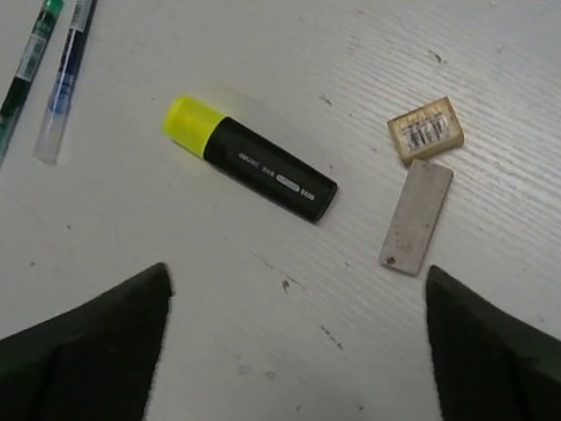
Give the depth of point <113, 92> relative to the camera.
=> 13.2 inches
depth from camera for point <128, 39>
=> 13.2 inches
Range to point <337, 43>?
=> 11.3 inches
What is the depth value of point <274, 313>?
=> 11.2 inches
How far from point <128, 39> is point <113, 92>?
=> 1.3 inches
Point <337, 43> is how far from point <349, 16>?
=> 0.6 inches
Compute the depth of point <349, 16> in camera coordinates.
=> 11.3 inches
